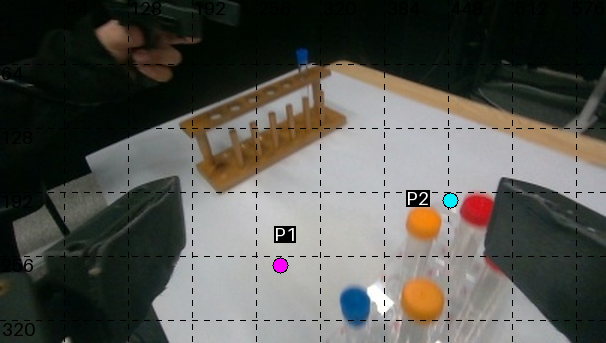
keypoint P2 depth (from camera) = 37 cm
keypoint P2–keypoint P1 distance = 21 cm
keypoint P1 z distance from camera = 32 cm
